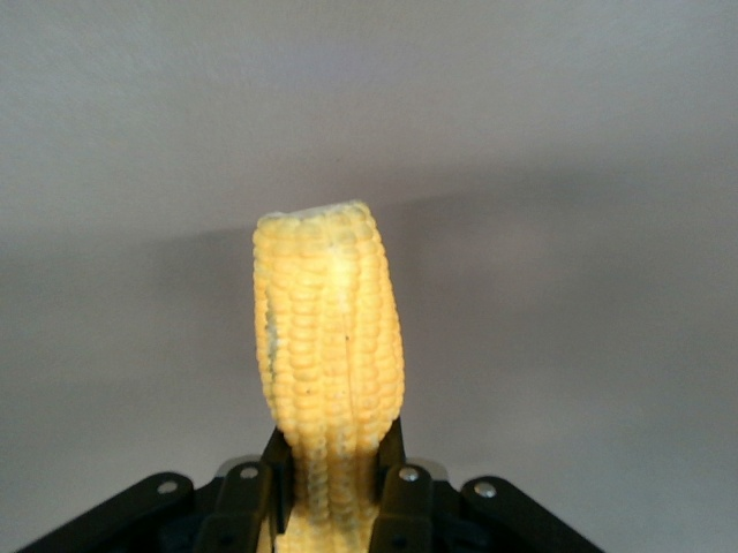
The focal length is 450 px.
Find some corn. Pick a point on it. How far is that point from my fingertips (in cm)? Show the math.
Where the fingertips would meet: pixel (342, 440), depth ≈ 16.4 cm
Corn: pixel (329, 342), depth ≈ 12.0 cm
Ahead = object depth − fingertip depth = 12.0 − 16.4 = -4.4 cm
Right of the fingertips ≈ -0.1 cm
Down from the fingertips ≈ -4.2 cm
Total distance = √(ahead² + right² + down²) = √((-4.4)² + (-0.1)² + (-4.2)²) = 6.1 cm
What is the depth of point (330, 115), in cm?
19.9
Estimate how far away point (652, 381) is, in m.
0.254
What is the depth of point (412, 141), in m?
0.205
